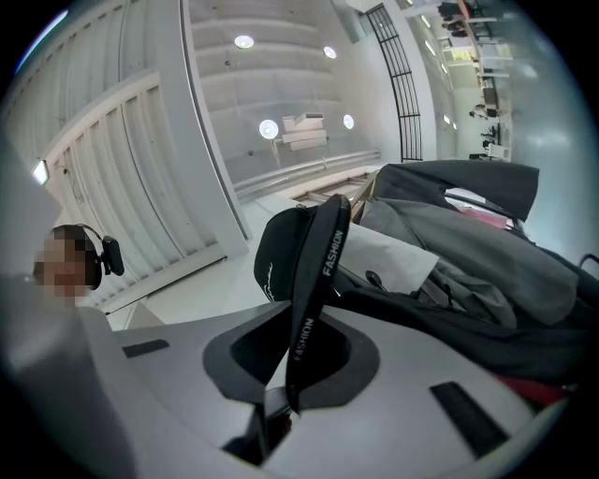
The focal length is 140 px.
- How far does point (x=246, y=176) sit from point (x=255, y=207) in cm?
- ~166 cm
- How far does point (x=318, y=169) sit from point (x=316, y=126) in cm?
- ~152 cm
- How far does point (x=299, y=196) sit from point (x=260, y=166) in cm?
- ~150 cm
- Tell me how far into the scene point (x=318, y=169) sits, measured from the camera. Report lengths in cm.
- ~397 cm
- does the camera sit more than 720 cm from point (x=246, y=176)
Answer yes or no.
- no
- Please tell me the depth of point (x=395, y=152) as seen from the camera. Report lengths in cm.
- ~415 cm
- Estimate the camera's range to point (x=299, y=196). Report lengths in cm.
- ~377 cm
